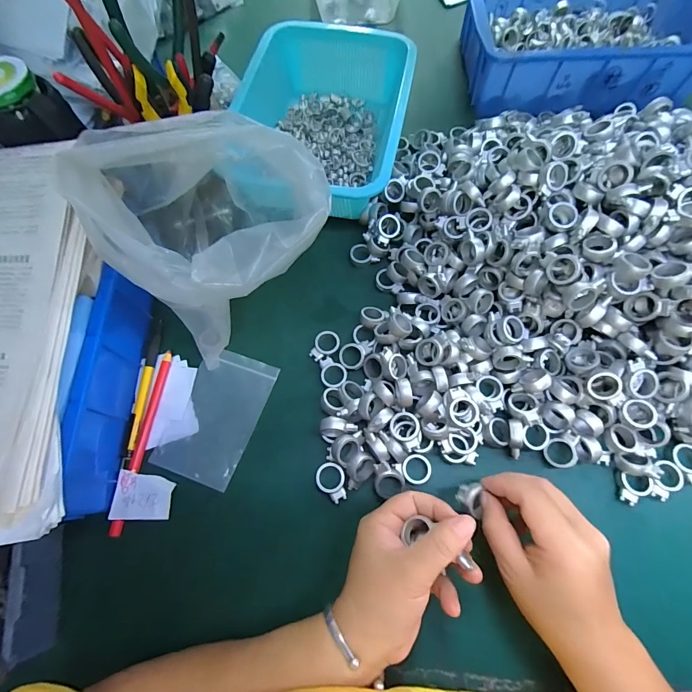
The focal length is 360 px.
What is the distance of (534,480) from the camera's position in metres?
0.269

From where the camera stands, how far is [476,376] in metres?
0.343

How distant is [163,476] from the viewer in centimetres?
33.0

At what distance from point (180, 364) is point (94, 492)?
13.4 centimetres

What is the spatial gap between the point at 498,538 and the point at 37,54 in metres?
0.598

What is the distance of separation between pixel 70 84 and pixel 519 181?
1.292 ft

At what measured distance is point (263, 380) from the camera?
1.198 feet

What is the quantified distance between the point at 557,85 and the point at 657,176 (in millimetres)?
231

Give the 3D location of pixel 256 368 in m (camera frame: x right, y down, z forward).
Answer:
(-0.092, 0.023, 0.371)

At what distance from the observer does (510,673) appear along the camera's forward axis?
0.274 metres

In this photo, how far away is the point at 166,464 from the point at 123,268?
0.597ft

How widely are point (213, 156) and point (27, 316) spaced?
182 millimetres

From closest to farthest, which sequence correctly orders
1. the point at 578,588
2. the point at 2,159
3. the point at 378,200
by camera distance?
1. the point at 578,588
2. the point at 2,159
3. the point at 378,200

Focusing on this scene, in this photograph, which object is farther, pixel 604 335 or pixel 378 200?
pixel 378 200

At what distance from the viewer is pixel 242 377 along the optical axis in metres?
0.367

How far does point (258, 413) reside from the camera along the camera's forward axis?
0.354m

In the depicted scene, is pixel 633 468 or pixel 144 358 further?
pixel 144 358

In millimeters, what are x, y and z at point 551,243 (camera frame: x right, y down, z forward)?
(190, -95, 334)

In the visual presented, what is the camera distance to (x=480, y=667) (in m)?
0.278

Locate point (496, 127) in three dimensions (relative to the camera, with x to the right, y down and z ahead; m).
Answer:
(0.171, -0.249, 0.412)

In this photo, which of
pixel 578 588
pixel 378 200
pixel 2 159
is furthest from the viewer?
pixel 378 200

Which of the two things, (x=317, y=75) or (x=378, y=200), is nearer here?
(x=378, y=200)

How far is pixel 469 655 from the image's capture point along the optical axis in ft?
0.923
